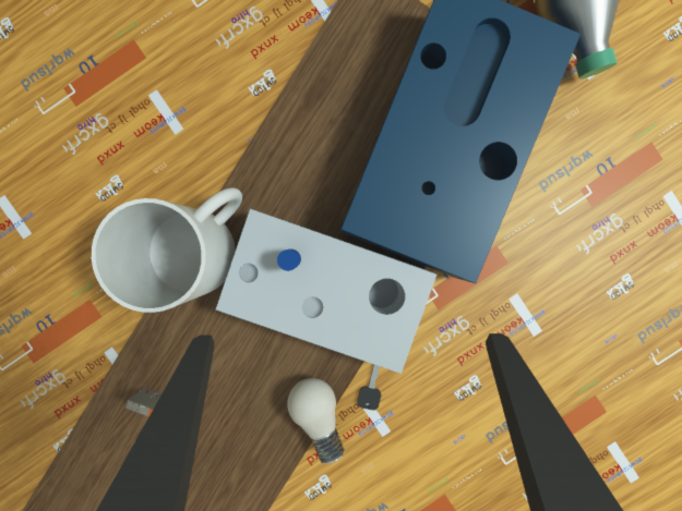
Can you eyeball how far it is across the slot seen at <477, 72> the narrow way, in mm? 30
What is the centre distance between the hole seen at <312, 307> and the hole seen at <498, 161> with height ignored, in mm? 196
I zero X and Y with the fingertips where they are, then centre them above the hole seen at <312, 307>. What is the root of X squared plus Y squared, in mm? 37
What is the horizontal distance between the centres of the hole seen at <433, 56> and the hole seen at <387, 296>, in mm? 201
